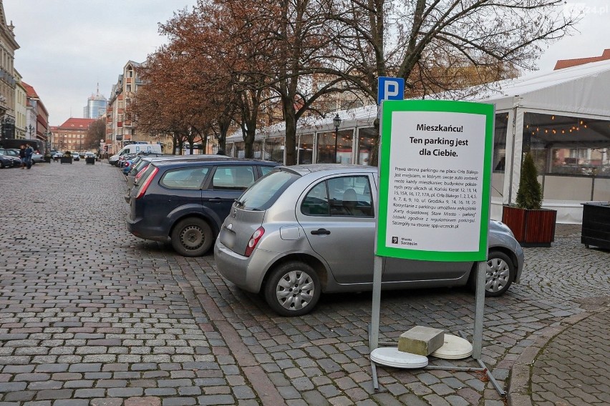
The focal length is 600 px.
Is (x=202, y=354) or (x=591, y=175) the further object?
(x=591, y=175)

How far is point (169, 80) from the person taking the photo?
30281mm

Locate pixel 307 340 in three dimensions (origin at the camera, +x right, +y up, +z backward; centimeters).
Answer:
(2, -128, -562)

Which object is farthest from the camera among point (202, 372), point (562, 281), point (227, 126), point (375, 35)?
point (227, 126)

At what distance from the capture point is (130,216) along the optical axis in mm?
10148

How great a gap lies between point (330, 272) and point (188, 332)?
5.38 ft

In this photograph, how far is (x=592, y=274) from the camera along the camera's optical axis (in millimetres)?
9414

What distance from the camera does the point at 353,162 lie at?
23.9m

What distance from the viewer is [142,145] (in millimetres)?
60219

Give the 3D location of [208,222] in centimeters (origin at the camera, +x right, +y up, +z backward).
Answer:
(-161, -33, -1010)

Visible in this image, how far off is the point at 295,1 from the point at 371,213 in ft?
48.8

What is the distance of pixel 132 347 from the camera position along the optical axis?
5.20 meters

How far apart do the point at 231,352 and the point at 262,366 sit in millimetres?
419

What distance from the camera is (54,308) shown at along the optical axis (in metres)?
6.31

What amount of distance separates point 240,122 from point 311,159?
307 inches

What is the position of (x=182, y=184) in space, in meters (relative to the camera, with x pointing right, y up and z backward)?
(-2.03, 0.32, -10.06)

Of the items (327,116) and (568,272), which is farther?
(327,116)

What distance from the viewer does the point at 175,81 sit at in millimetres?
26609

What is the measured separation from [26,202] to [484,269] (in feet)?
53.7

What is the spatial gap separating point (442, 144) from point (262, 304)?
303 cm

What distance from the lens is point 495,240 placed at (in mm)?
7367

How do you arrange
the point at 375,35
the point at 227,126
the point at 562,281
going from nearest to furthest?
the point at 562,281 → the point at 375,35 → the point at 227,126

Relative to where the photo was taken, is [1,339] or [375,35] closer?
[1,339]
